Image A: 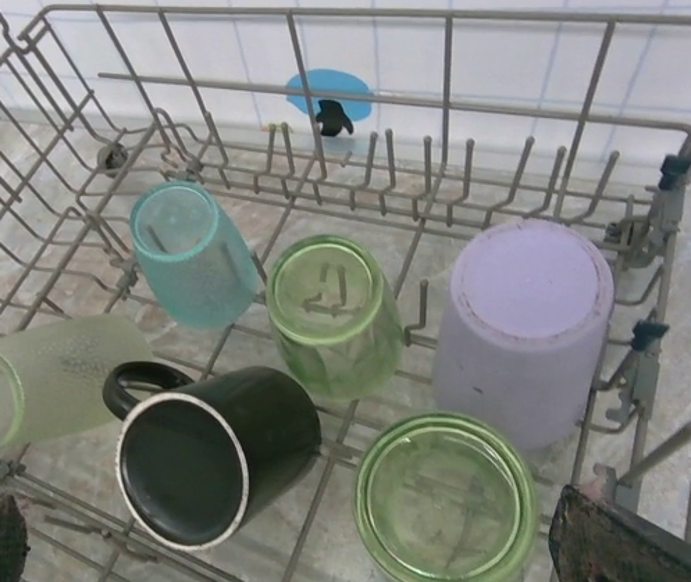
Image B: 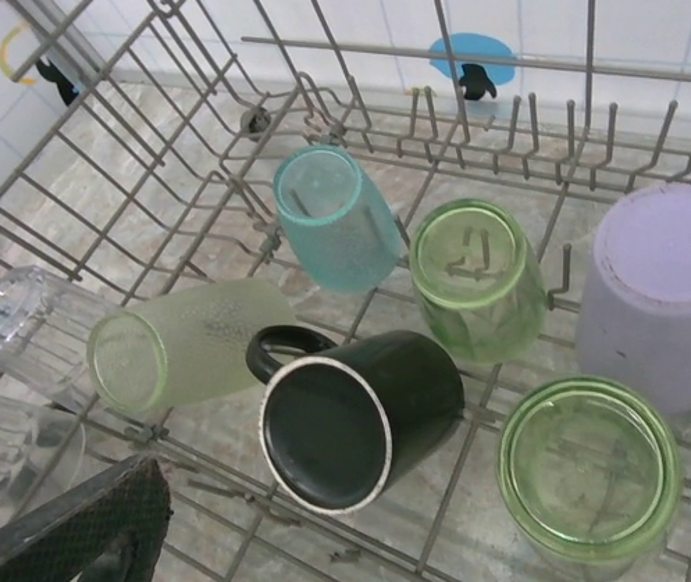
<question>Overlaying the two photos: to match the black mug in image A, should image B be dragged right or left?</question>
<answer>left</answer>
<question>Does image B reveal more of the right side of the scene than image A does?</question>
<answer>no</answer>
